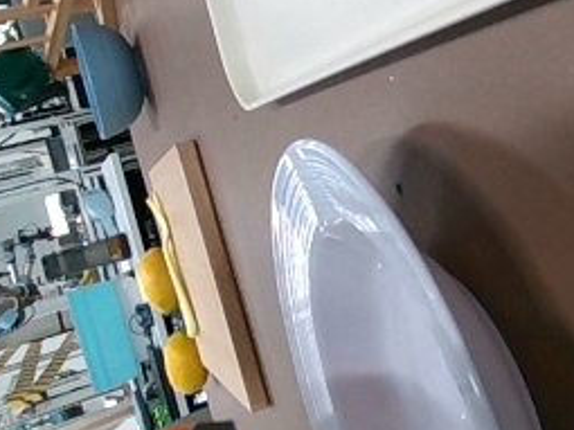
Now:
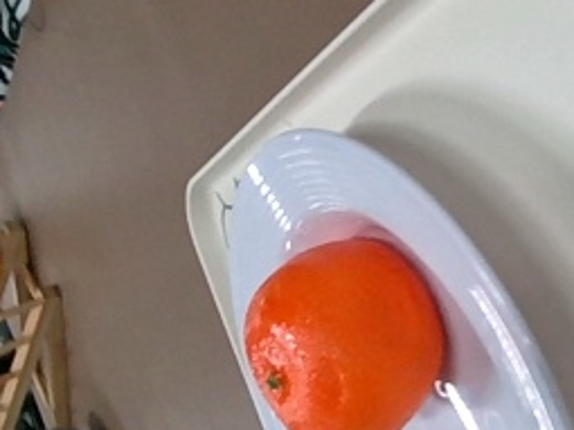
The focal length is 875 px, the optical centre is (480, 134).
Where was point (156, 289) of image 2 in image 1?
out of view
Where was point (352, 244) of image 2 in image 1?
out of view
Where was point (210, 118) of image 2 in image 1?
out of view
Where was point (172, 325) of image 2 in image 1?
out of view
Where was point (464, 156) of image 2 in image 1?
out of view
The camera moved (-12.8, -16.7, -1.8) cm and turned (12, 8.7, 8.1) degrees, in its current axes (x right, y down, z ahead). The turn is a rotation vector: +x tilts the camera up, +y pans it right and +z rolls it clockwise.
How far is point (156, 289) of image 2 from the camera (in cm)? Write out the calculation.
Match in image 1: out of view, so can't triangulate
Estimated depth ≈ 62.0 cm
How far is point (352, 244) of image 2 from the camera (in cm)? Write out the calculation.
Match in image 1: out of view, so can't triangulate
Estimated depth ≈ 31.6 cm
